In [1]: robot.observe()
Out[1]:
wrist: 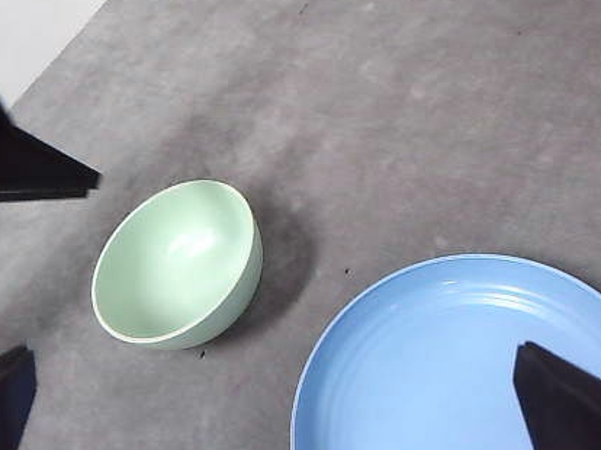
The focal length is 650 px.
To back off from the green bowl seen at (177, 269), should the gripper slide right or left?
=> right
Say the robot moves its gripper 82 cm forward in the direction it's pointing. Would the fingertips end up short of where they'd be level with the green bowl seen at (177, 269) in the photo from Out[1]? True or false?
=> false
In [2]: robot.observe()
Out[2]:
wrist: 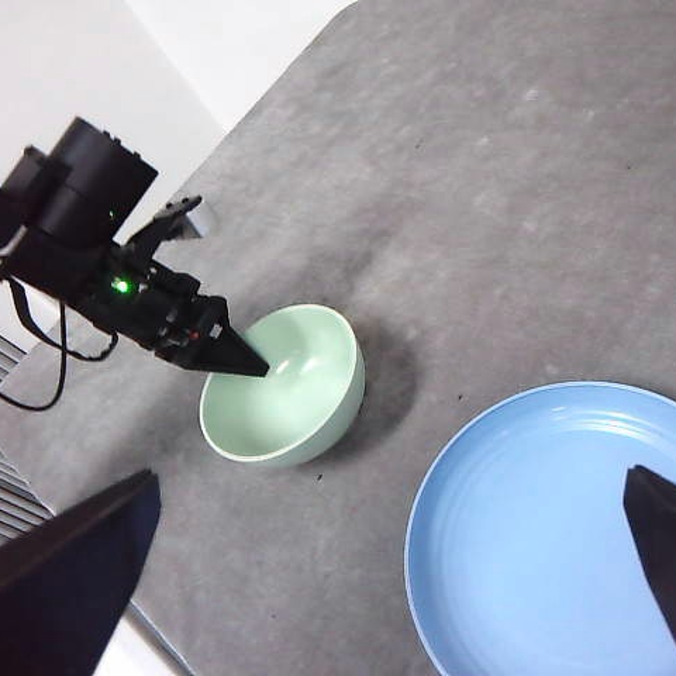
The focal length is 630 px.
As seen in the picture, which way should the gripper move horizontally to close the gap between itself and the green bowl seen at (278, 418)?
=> left
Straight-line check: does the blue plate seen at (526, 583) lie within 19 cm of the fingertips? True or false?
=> false
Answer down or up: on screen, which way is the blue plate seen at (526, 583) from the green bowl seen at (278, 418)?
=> down
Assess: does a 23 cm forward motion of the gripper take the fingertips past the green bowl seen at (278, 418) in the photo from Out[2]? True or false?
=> false
